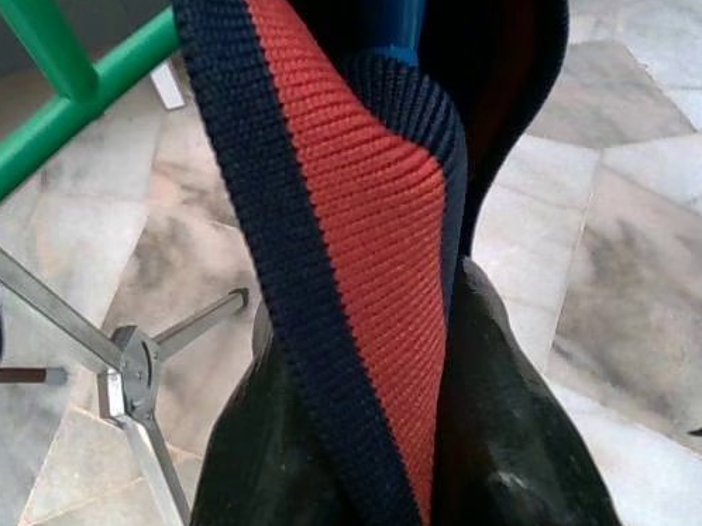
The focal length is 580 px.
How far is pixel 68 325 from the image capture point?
0.424 metres

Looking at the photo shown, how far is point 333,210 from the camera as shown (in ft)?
0.180

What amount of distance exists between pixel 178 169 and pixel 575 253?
2.238 ft

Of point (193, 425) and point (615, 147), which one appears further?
point (615, 147)

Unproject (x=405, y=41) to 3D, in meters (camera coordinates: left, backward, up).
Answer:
(-0.007, -0.069, 0.027)

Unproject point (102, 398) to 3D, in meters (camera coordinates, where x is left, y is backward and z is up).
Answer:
(0.205, -0.463, -0.112)

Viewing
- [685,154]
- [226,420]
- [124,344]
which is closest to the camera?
[226,420]

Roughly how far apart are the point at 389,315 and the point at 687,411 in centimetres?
81.5

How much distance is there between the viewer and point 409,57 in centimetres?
6.9

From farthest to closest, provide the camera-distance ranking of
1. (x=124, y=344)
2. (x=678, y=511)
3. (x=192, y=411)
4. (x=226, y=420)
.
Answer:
(x=192, y=411), (x=678, y=511), (x=124, y=344), (x=226, y=420)

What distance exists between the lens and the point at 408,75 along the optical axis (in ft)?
0.212

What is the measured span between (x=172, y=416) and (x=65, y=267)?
1.115ft

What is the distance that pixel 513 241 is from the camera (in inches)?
34.68

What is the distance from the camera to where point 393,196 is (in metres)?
0.058

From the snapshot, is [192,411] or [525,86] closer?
[525,86]

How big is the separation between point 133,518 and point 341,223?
79.6 centimetres

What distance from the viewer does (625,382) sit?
755mm

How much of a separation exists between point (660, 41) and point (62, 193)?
1.132 metres

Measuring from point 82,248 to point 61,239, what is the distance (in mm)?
50

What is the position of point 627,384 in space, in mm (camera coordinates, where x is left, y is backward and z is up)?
(-362, -754, -159)

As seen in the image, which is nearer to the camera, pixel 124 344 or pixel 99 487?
pixel 124 344

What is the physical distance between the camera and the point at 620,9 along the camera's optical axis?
1.115 metres

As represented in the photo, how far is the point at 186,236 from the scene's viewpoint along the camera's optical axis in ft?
3.094
